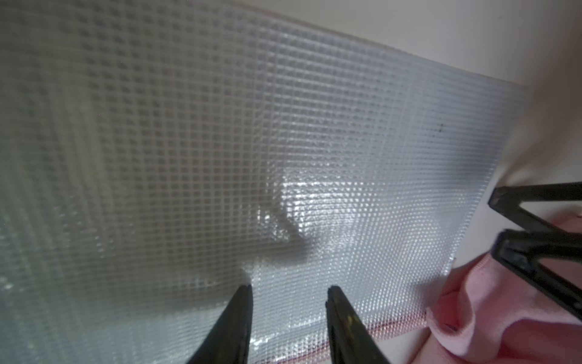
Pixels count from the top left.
Input: For this image, is the camera closer to the surface at x=423, y=270 or not, when compared with the surface at x=109, y=137?
Output: No.
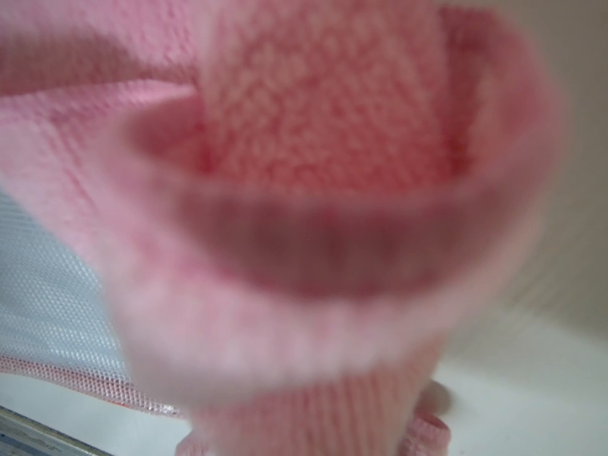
Input: For this image, is the camera closer to the surface at x=119, y=438 or not, when compared with the surface at x=569, y=379?
Output: No.
